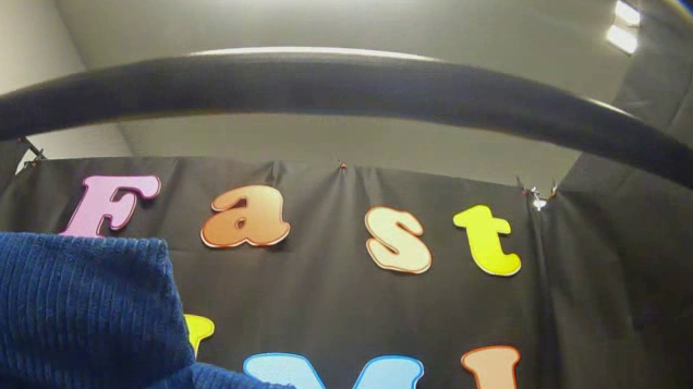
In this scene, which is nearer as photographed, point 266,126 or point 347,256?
point 347,256

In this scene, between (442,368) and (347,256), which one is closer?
(442,368)

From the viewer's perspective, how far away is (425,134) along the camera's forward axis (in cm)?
236.9

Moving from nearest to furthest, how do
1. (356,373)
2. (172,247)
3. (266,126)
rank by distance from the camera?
(356,373), (172,247), (266,126)

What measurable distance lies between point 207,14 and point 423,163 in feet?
5.95

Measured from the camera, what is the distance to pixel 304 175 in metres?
1.05

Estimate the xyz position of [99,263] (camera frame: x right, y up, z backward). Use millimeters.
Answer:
(-104, -29, -120)

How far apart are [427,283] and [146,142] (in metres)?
2.33

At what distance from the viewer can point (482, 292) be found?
2.637 ft

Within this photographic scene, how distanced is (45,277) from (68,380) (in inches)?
2.28

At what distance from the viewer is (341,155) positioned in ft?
8.32

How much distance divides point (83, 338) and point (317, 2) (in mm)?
1907

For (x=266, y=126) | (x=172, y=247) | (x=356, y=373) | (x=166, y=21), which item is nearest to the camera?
(x=356, y=373)

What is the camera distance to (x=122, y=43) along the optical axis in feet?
5.26

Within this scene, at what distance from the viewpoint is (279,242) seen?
81.9cm

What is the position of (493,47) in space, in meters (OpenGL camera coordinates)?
(0.890, 0.996, -1.749)

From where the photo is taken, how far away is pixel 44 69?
1.23 m

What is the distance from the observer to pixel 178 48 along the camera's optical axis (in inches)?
68.13

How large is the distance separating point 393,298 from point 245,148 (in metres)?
1.99

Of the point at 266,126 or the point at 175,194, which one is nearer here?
the point at 175,194

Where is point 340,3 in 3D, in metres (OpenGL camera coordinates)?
(0.044, 1.136, -1.586)

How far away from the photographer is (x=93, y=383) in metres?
0.10

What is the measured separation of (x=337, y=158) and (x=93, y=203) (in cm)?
189.5
